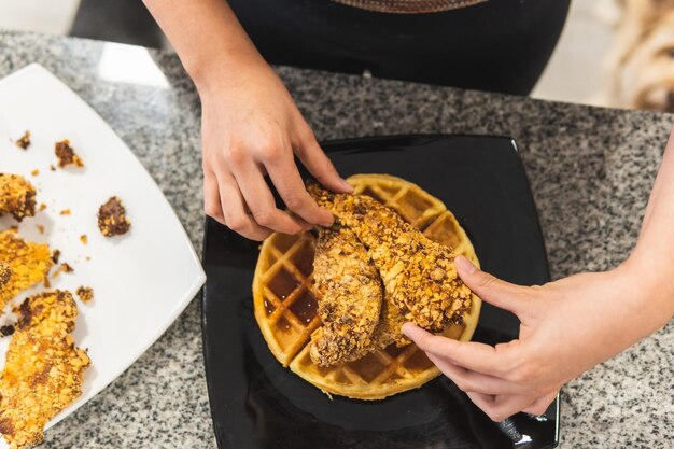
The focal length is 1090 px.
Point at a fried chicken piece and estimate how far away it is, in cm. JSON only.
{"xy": [404, 260], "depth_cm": 79.3}
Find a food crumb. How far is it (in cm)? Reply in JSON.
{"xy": [113, 218], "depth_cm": 89.6}
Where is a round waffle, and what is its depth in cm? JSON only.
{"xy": [300, 299], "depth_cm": 86.6}
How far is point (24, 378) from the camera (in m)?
0.845
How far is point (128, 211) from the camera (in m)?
0.904
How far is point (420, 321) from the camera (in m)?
0.773
